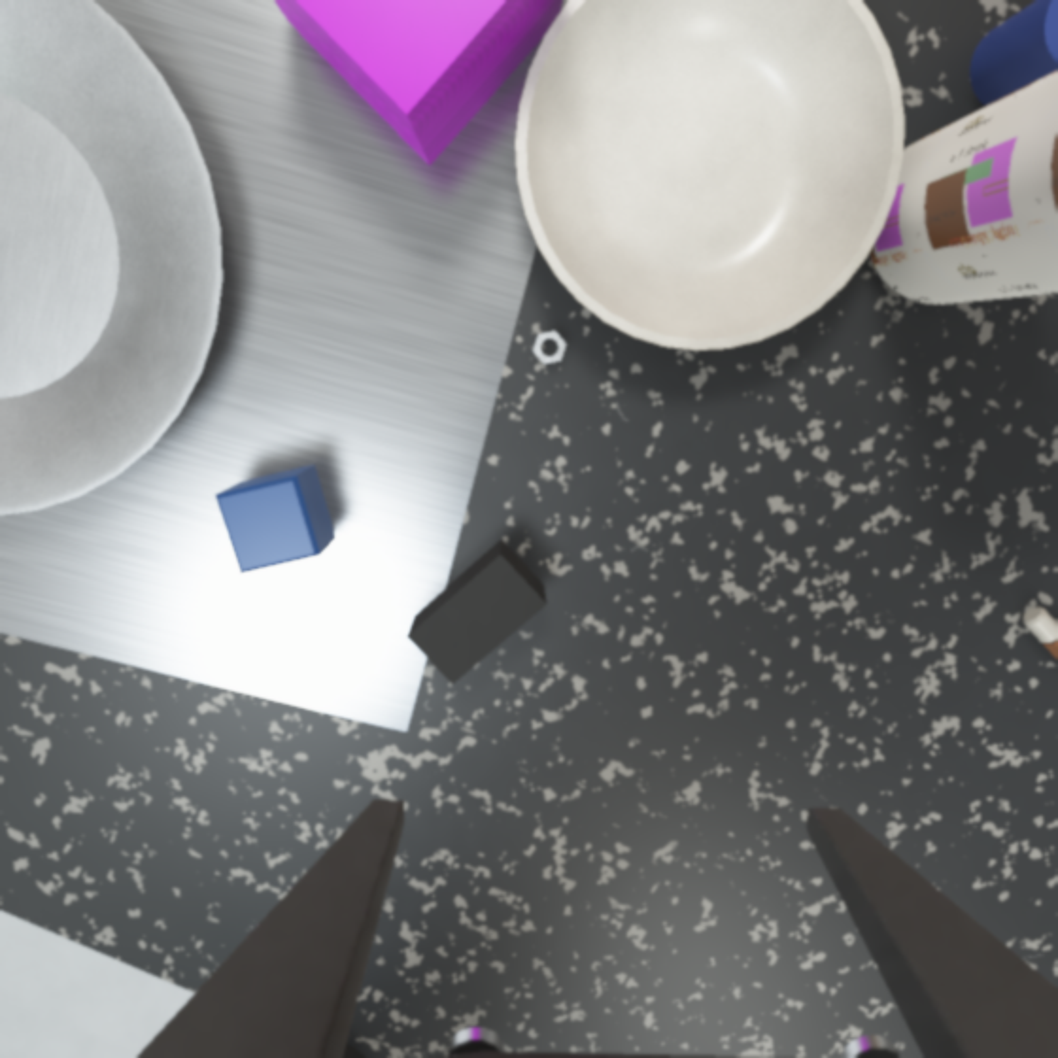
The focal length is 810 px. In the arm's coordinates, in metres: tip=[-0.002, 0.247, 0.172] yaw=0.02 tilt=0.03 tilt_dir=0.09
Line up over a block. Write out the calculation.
Block: pixel (477, 613)
Spot straight below the gripper: (555, 567)
Offset right in the image ≈ -0.027 m
Offset up in the image ≈ -0.009 m
Image right, in the arm's axes = (cos(yaw), sin(yaw)) = (cos(0.02), sin(0.02)) = (1.000, 0.020)
Image up, in the arm's axes = (-sin(yaw), cos(yaw)) = (-0.020, 1.000)
Move = offset right · image right + offset up · image up = -0.027 · (1.000, 0.020) + (-0.009) · (-0.020, 1.000) = (-0.027, -0.010) m
New position = tip + move = (-0.002, 0.247) + (-0.027, -0.010) = (-0.029, 0.237) m
Length of the move = √((-0.027)² + (-0.010)²) = 0.029 m
Lined up to begin with (within 0.02 m)? 0.029 ≥ 0.02, so no
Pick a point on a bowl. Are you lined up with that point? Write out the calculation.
Bowl: pixel (709, 159)
Spot straight below the gripper: (555, 567)
Offset right in the image ≈ 0.048 m
Offset up in the image ≈ 0.137 m
Image right, in the arm's axes = (cos(yaw), sin(yaw)) = (cos(0.02), sin(0.02)) = (1.000, 0.020)
Image up, in the arm's axes = (-sin(yaw), cos(yaw)) = (-0.020, 1.000)
Move = offset right · image right + offset up · image up = 0.048 · (1.000, 0.020) + 0.137 · (-0.020, 1.000) = (0.045, 0.138) m
New position = tip + move = (-0.002, 0.247) + (0.045, 0.138) = (0.043, 0.385) m
Length of the move = √(0.045² + 0.138²) = 0.145 m
Lined up (within 0.02 m)? 0.145 ≥ 0.02, so no
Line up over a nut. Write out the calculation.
Nut: pixel (560, 346)
Spot straight below the gripper: (555, 567)
Offset right in the image ≈ 0.001 m
Offset up in the image ≈ 0.078 m
Image right, in the arm's axes = (cos(yaw), sin(yaw)) = (cos(0.02), sin(0.02)) = (1.000, 0.020)
Image up, in the arm's axes = (-sin(yaw), cos(yaw)) = (-0.020, 1.000)
Move = offset right · image right + offset up · image up = 0.001 · (1.000, 0.020) + 0.078 · (-0.020, 1.000) = (-0.001, 0.078) m
New position = tip + move = (-0.002, 0.247) + (-0.001, 0.078) = (-0.003, 0.325) m
Length of the move = √((-0.001)² + 0.078²) = 0.078 m
Lined up to begin with (within 0.02 m)? 0.078 ≥ 0.02, so no
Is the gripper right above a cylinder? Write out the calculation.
Cylinder: pixel (1017, 53)
Spot straight below the gripper: (555, 567)
Offset right in the image ≈ 0.132 m
Offset up in the image ≈ 0.162 m
Image right, in the arm's axes = (cos(yaw), sin(yaw)) = (cos(0.02), sin(0.02)) = (1.000, 0.020)
Image up, in the arm's axes = (-sin(yaw), cos(yaw)) = (-0.020, 1.000)
Move = offset right · image right + offset up · image up = 0.132 · (1.000, 0.020) + 0.162 · (-0.020, 1.000) = (0.129, 0.165) m
New position = tip + move = (-0.002, 0.247) + (0.129, 0.165) = (0.127, 0.412) m
Length of the move = √(0.129² + 0.165²) = 0.209 m
Lined up (within 0.02 m)? 0.209 ≥ 0.02, so no
